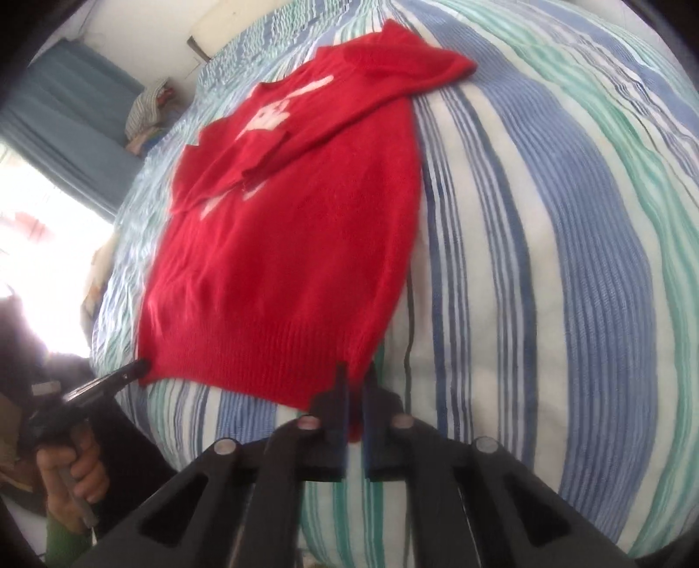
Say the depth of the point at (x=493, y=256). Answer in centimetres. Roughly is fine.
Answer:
Estimated at 11 cm.
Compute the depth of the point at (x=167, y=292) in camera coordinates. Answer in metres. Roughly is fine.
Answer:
Depth: 0.23 m.
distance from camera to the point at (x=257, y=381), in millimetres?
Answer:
That's 142 mm.
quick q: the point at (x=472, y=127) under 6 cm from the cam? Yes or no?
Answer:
no
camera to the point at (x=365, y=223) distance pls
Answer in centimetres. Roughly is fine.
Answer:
14 cm.
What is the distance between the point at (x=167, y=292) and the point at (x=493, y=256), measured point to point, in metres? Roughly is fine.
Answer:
Around 0.28 m.
